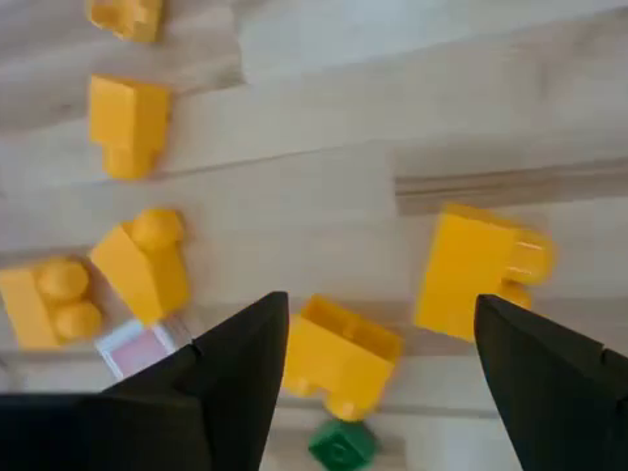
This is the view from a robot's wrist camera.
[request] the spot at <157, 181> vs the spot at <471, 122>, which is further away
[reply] the spot at <157, 181>
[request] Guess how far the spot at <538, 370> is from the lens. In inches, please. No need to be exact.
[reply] about 3 inches
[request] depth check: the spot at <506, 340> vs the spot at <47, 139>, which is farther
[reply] the spot at <47, 139>
